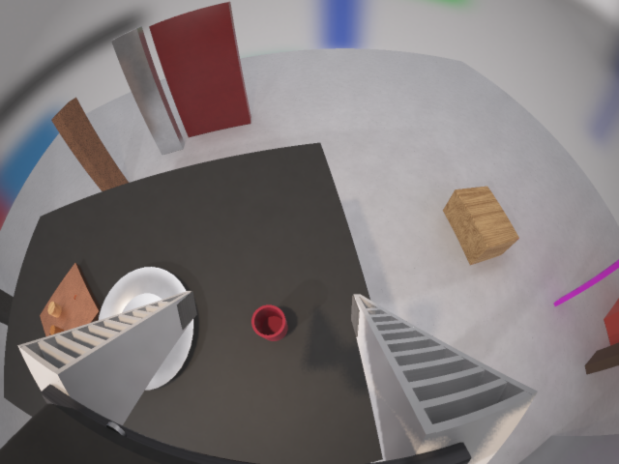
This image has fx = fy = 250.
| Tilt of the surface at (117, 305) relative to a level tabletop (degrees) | 17 |
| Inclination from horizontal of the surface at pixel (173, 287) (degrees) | 13 |
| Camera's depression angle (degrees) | 57 |
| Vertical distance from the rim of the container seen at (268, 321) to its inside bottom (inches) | 2 |
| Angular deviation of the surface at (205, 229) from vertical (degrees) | 90 |
